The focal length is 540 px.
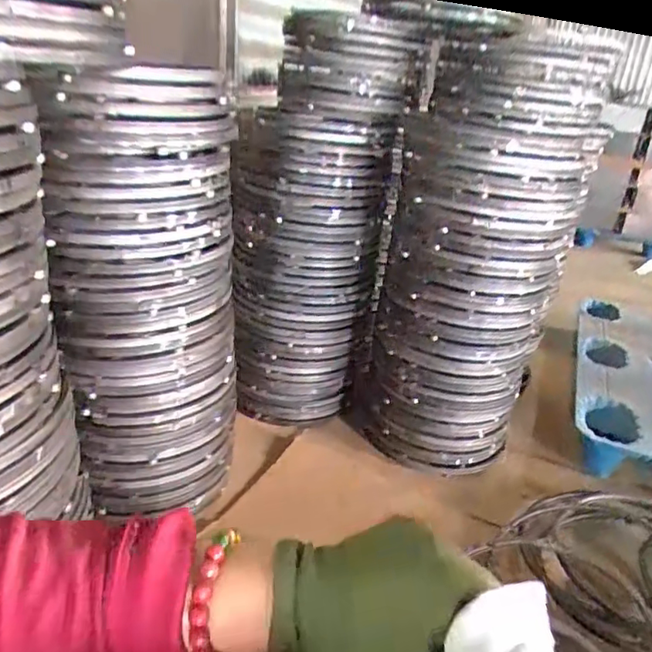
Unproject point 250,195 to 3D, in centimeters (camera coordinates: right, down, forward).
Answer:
(-19.6, -34.0, 140.5)

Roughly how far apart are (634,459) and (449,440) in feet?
1.580

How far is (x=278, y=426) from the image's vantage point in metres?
1.560

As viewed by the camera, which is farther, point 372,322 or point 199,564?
point 372,322

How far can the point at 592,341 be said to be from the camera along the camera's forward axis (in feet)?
6.388

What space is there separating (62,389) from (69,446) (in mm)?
85

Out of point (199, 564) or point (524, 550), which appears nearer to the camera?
point (199, 564)

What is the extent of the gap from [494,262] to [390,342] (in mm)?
407

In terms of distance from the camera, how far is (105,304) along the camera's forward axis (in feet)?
3.101

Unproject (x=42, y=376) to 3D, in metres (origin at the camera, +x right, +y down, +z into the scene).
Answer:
(-0.373, 0.067, 0.712)

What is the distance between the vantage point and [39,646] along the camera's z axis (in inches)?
10.32

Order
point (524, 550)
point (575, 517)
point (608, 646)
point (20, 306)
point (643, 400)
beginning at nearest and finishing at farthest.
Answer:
point (20, 306)
point (608, 646)
point (524, 550)
point (575, 517)
point (643, 400)

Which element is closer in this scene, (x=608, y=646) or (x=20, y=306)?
(x=20, y=306)

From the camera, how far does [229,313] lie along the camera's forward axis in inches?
44.50

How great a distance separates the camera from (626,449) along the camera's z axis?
1.393 m

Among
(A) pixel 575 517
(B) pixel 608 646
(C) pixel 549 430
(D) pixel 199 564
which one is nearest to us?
(D) pixel 199 564

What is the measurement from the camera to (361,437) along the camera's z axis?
5.014ft

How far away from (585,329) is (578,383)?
0.641m

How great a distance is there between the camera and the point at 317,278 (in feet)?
4.705

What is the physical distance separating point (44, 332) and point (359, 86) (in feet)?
2.949

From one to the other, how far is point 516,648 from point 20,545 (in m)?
0.235

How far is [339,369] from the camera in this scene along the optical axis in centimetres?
154.5

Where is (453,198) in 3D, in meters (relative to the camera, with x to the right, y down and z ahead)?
(0.265, -0.267, 1.131)
